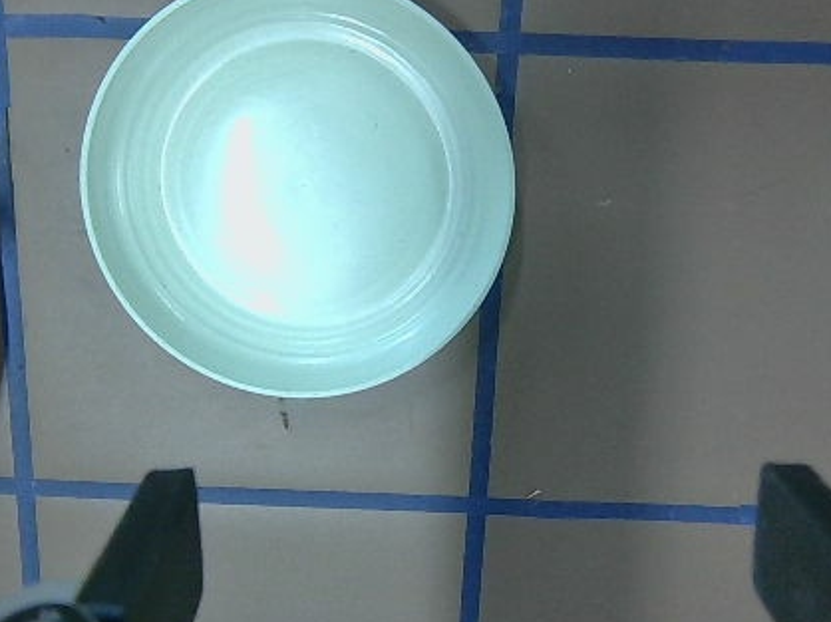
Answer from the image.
(1) In the gripper's own coordinates, how far up or down is the plate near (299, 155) from its approach axis? Don't use digits.
Solution: up: three centimetres
(2) Is the plate found on the right side of the jaws from the camera's view?
Solution: no
(3) From the tips of the fingers, how far forward along the approach axis is the plate? Don't use digits.
Solution: twenty-nine centimetres
